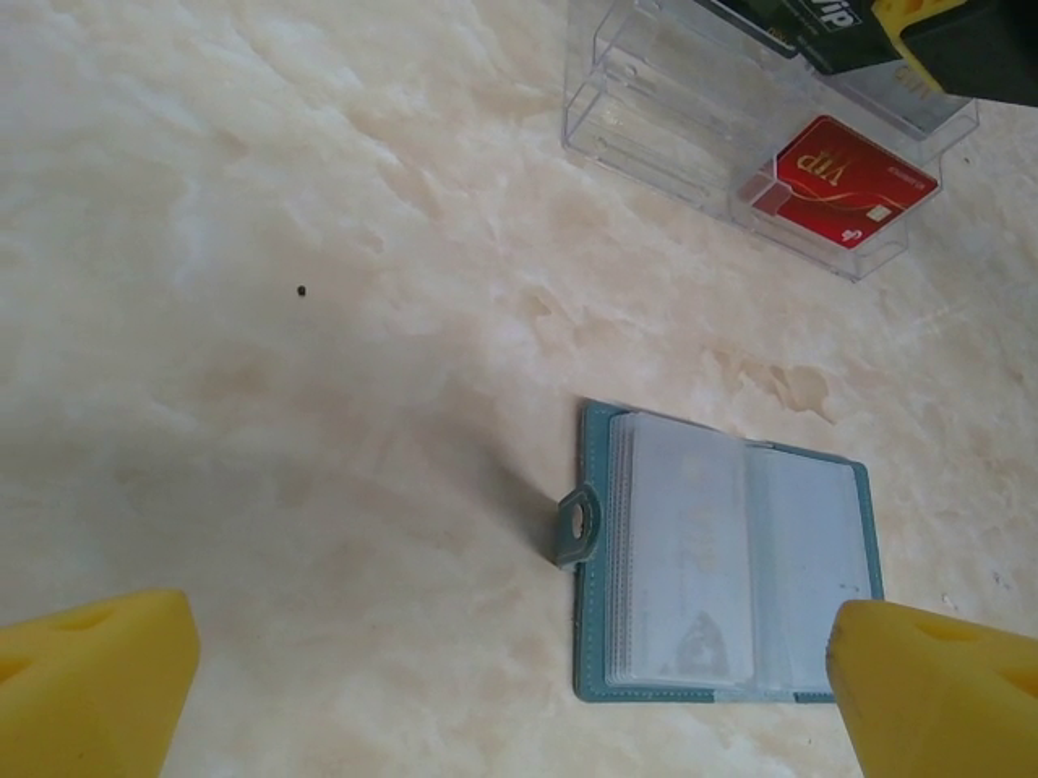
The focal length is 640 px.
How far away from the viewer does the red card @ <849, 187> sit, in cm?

30.8 centimeters.

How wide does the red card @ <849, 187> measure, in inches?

2.0 inches.

